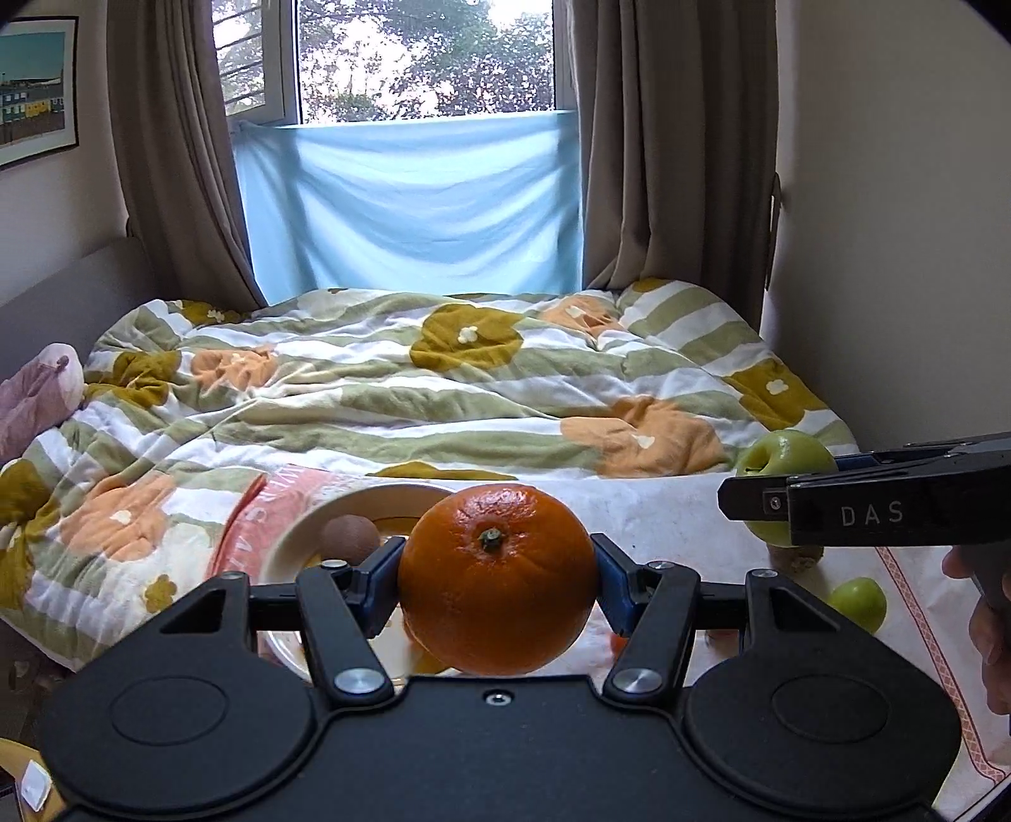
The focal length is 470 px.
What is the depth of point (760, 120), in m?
1.004
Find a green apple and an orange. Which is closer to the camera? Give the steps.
Green apple: pixel (781, 452), depth: about 18.8 cm
Orange: pixel (496, 583), depth: about 10.9 cm
Depths: 10.9 < 18.8
Answer: orange
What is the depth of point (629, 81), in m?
0.932
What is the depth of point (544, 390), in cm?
89.6
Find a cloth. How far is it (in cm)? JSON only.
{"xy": [675, 81], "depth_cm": 92.3}
